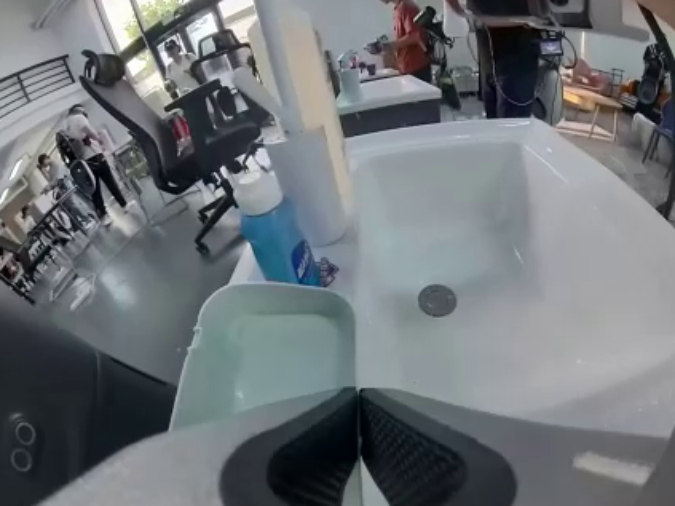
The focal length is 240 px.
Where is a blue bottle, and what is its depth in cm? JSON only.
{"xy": [270, 225], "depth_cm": 14.0}
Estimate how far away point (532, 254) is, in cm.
32.7
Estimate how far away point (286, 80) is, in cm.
16.9
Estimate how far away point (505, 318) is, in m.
0.31
